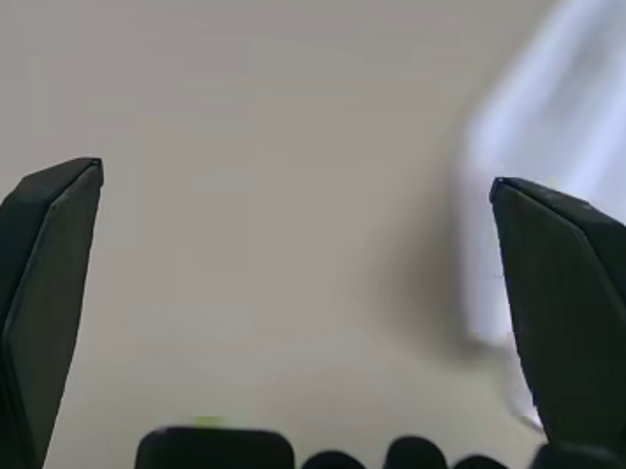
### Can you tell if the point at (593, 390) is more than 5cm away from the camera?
Yep.

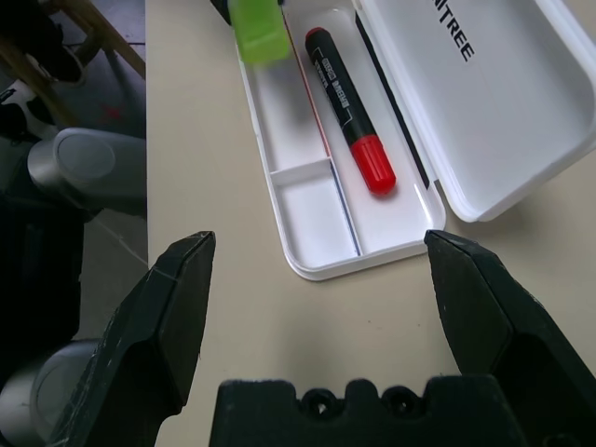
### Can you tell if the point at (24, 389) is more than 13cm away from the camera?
Yep.

